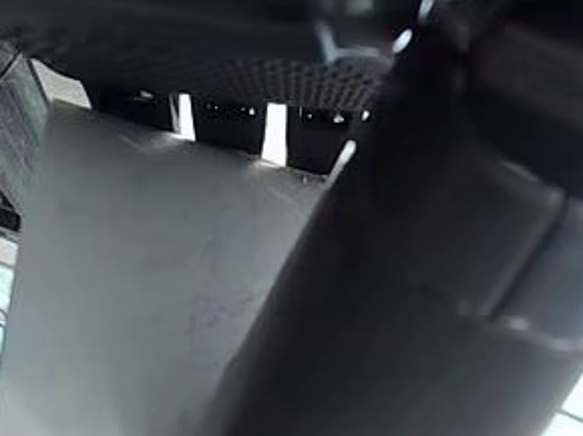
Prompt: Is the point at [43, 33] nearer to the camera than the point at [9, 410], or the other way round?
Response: the point at [43, 33]

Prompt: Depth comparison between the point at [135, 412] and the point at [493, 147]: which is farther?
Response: the point at [135, 412]

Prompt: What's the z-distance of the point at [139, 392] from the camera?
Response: about 0.115 m

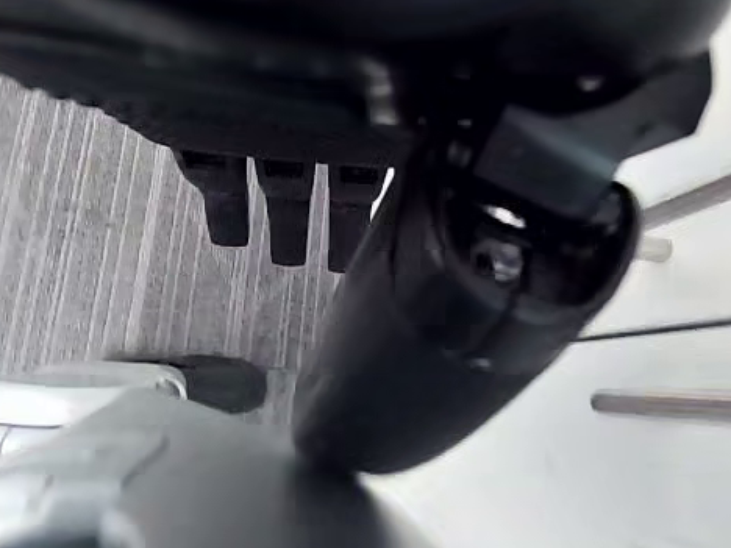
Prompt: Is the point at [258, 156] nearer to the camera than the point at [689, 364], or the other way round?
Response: the point at [258, 156]

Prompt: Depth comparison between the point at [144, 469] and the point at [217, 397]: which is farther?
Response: the point at [217, 397]

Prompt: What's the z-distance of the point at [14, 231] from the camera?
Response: about 0.552 m

